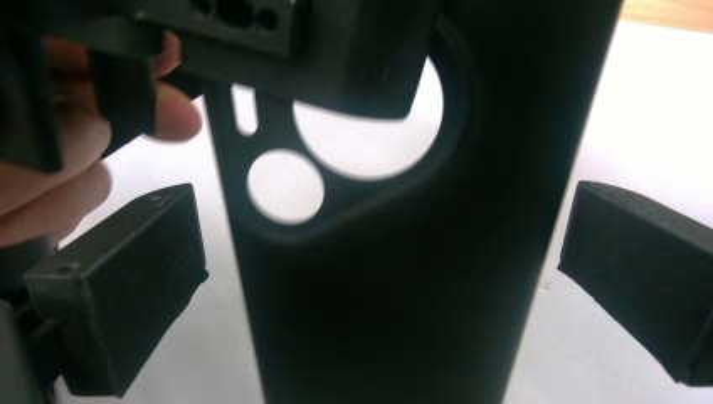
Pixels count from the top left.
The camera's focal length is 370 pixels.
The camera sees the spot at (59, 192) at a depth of 9 cm.
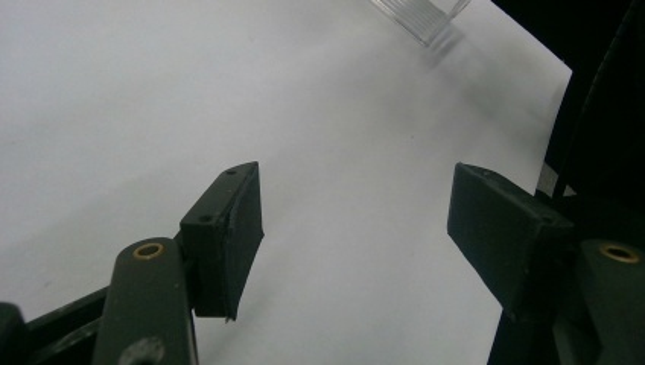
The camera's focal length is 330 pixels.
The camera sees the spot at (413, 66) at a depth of 31 cm.
